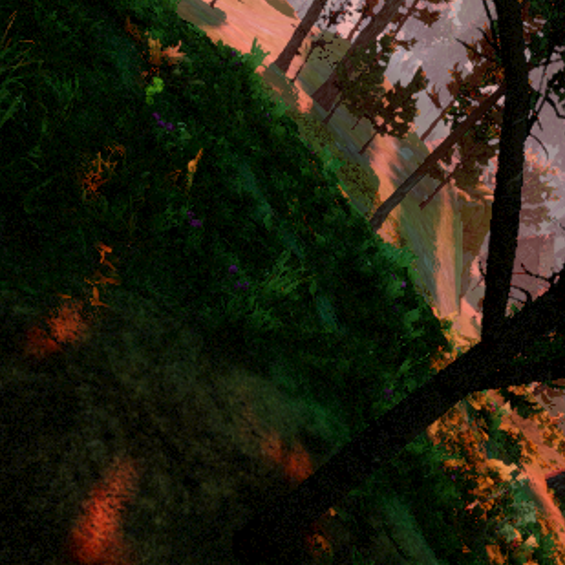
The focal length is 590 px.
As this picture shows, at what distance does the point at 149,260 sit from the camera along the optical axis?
125 inches

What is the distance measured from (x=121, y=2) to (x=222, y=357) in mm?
2565

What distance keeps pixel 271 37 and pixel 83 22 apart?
5053cm

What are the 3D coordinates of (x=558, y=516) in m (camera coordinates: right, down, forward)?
(8.57, 7.28, 17.05)

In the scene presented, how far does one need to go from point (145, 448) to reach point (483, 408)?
6.78 meters

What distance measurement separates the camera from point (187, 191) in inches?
133

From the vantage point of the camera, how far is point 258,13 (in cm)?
6664

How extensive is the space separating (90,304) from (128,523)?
106 cm

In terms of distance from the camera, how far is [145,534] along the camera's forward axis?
220 cm

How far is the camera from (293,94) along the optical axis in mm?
39521

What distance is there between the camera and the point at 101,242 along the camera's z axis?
114 inches

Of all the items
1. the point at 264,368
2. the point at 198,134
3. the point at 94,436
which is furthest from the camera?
the point at 198,134

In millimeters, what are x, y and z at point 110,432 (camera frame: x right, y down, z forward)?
(-724, 642, 2403)

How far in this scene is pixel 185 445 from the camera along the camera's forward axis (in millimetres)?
2597

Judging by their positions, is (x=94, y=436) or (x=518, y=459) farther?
(x=518, y=459)

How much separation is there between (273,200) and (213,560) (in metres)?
3.49

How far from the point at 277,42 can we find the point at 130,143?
50.3m

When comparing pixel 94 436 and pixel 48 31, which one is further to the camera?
pixel 48 31

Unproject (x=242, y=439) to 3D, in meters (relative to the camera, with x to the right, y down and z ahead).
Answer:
(-0.20, 0.79, 2.82)

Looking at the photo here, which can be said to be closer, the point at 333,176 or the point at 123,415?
the point at 123,415

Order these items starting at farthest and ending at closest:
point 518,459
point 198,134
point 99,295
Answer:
point 518,459
point 198,134
point 99,295

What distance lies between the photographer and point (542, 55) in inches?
960

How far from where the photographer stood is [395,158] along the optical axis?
4931cm
